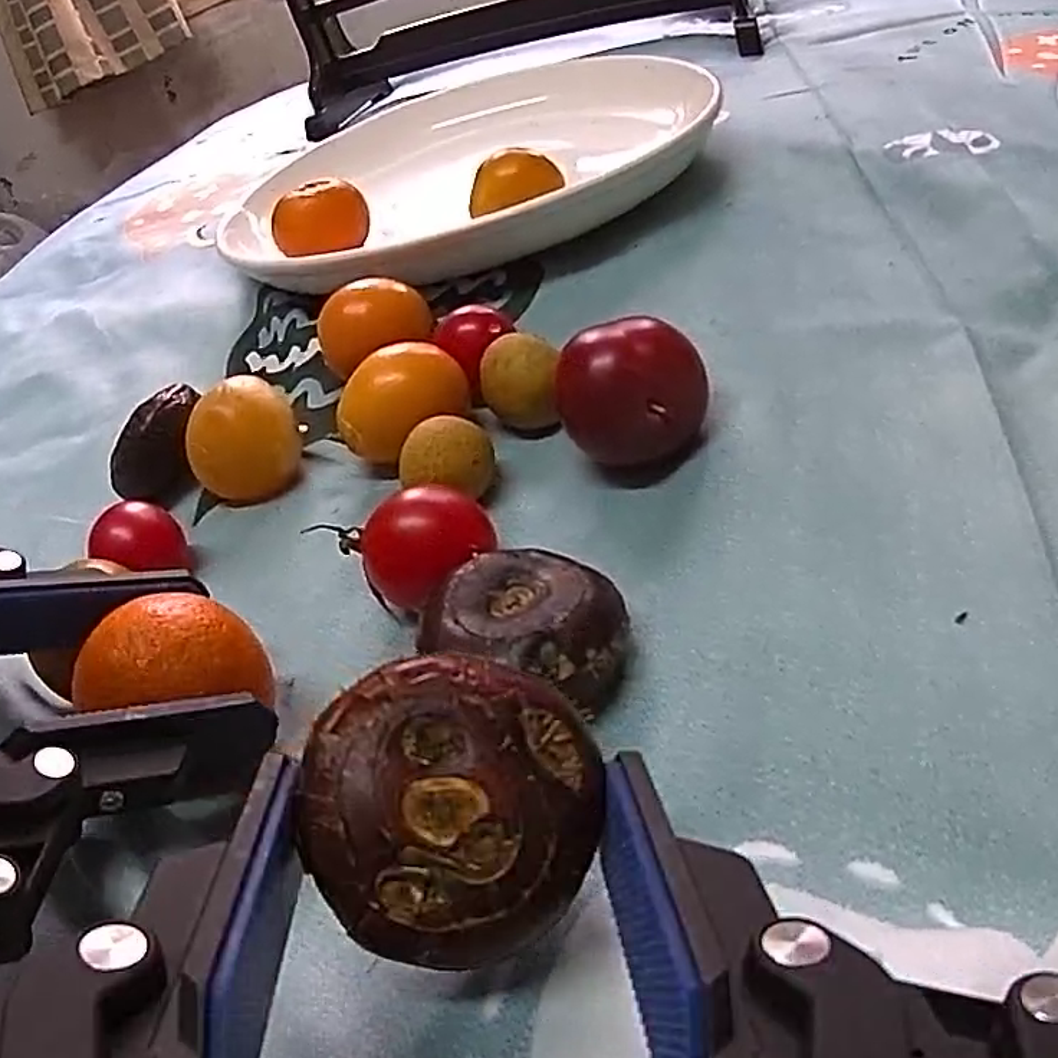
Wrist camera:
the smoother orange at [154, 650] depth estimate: 176 millimeters
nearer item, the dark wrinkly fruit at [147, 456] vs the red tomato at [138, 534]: the red tomato
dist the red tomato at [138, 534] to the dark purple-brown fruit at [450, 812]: 166 millimeters
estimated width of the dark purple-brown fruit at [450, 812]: 39 millimeters
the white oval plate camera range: 420 millimeters
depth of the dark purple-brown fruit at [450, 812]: 108 millimeters
